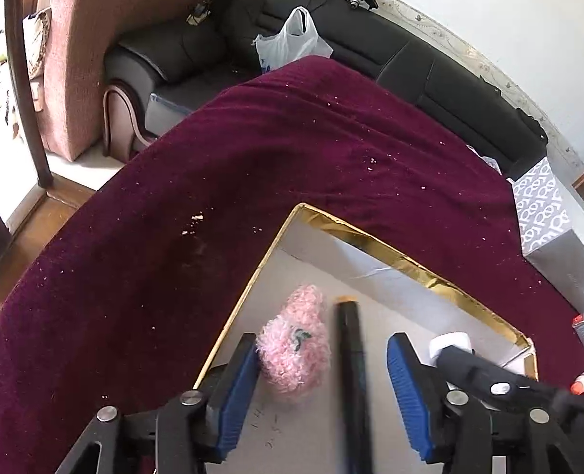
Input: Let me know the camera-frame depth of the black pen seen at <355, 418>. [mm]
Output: Estimated at 133 mm.
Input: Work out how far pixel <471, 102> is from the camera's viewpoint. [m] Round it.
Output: It's roughly 1.07 m from the lens.
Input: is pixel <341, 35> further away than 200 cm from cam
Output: no
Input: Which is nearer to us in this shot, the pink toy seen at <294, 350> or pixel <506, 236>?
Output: the pink toy seen at <294, 350>
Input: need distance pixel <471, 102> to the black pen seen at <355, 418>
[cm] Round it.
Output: About 142 cm apart.
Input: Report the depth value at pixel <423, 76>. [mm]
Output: About 1055 mm from the camera.
